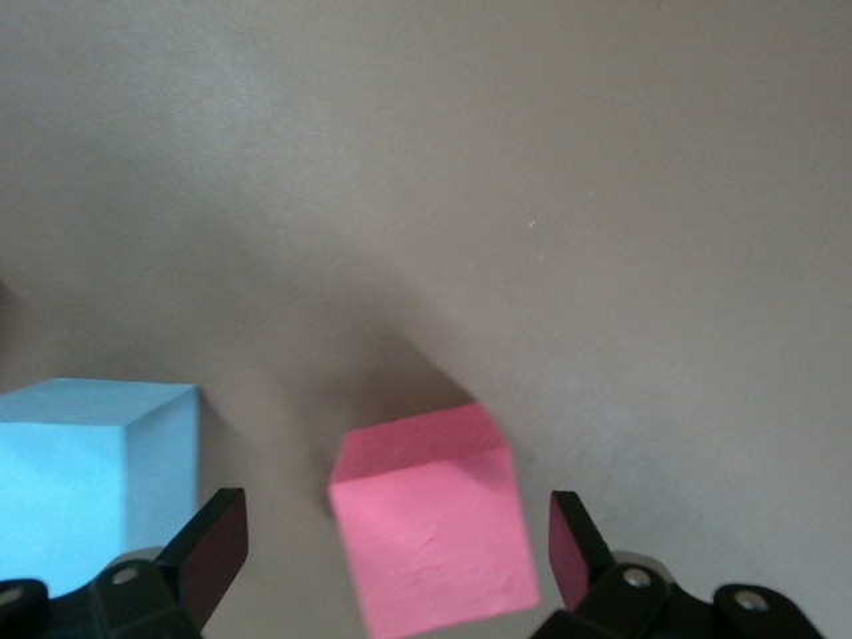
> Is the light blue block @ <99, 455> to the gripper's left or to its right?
Left for the light blue block @ <99, 455>.
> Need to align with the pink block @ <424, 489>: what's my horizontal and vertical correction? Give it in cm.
The move is 0.8 centimetres right and 0.8 centimetres up.
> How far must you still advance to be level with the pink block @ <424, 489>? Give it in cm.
It's 0.6 centimetres.
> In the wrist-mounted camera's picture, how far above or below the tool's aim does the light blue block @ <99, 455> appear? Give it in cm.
Jog 2.1 centimetres up.
